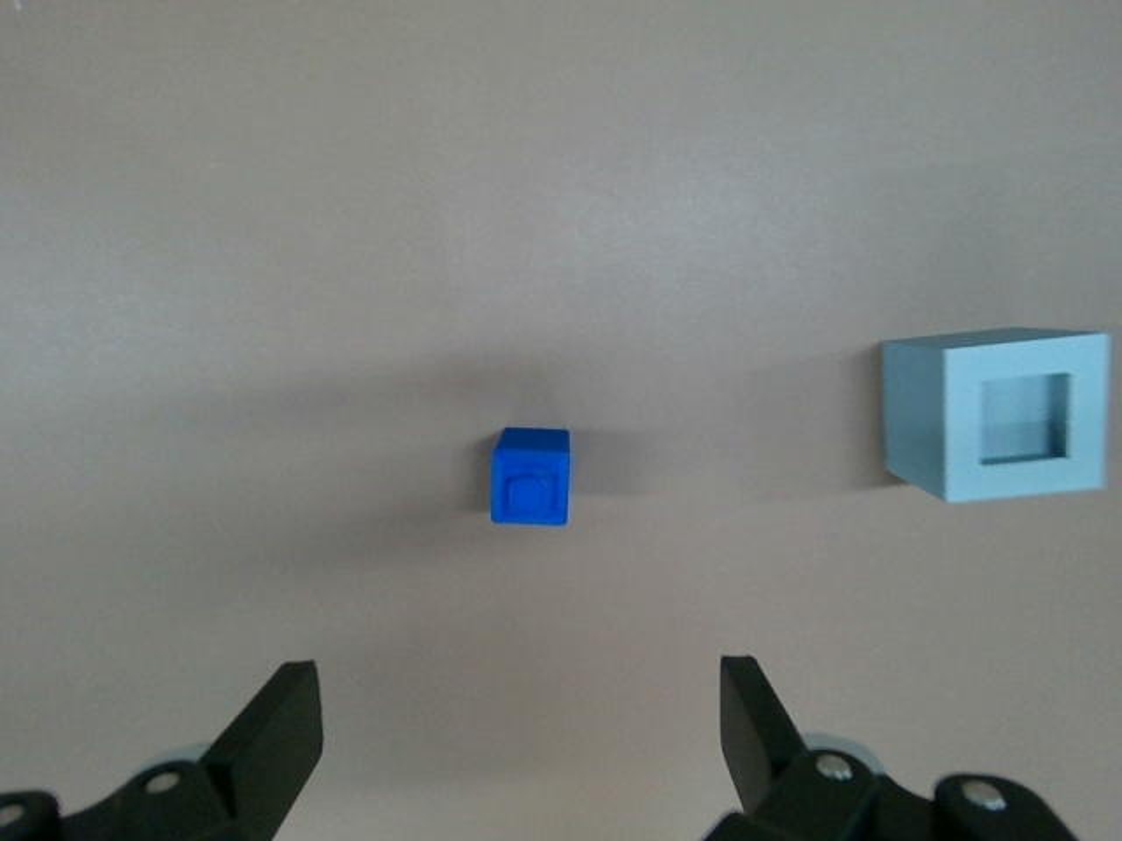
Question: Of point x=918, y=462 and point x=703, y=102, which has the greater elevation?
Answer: Point x=918, y=462

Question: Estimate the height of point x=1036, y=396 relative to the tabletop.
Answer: 68 mm

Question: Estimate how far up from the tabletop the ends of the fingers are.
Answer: 311 mm

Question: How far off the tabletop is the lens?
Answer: 453 mm

